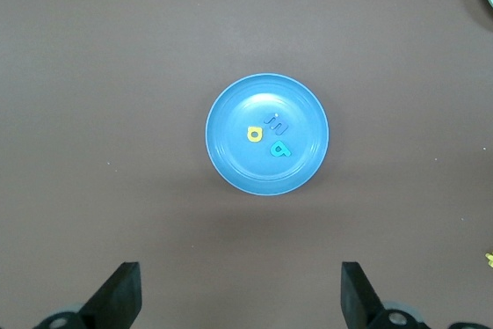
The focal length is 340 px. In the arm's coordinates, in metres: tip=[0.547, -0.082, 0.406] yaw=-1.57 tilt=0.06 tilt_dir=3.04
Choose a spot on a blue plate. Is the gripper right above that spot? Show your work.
Blue plate: pixel (267, 130)
Spot straight below the gripper: (259, 142)
Offset right in the image ≈ 0.015 m
Offset up in the image ≈ 0.019 m
Image right, in the arm's axes = (cos(yaw), sin(yaw)) = (cos(-1.57), sin(-1.57)) = (0.001, -1.000)
Image up, in the arm's axes = (-sin(yaw), cos(yaw)) = (1.000, 0.001)
Move = offset right × image right + offset up × image up = 0.015 × (0.001, -1.000) + 0.019 × (1.000, 0.001) = (0.019, -0.015) m
Target = tip + move = (0.547, -0.082) + (0.019, -0.015) = (0.566, -0.097) m
Length of the move = √(0.019² + (-0.015)²) = 0.024 m
Lined up (within 0.02 m)? 0.024 ≥ 0.02, so no
